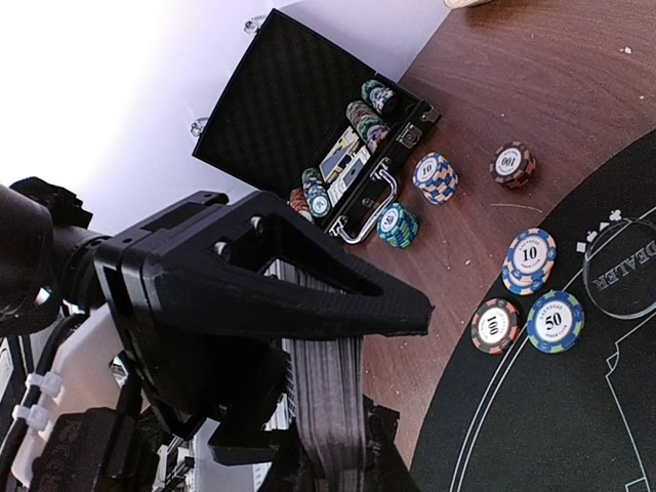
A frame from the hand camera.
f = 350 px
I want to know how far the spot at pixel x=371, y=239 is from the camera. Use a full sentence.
The spot at pixel x=371, y=239 lies at roughly 42.6 centimetres from the camera.
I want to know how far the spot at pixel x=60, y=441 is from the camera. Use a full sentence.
The spot at pixel x=60, y=441 lies at roughly 6.2 centimetres from the camera.
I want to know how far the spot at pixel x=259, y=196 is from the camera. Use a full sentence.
The spot at pixel x=259, y=196 lies at roughly 12.2 centimetres from the camera.
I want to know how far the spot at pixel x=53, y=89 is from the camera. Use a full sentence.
The spot at pixel x=53, y=89 lies at roughly 46.9 centimetres from the camera.
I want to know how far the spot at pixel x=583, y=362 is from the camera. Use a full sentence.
The spot at pixel x=583, y=362 lies at roughly 16.2 centimetres from the camera.
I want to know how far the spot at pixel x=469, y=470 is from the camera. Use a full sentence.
The spot at pixel x=469, y=470 lies at roughly 19.3 centimetres from the camera.
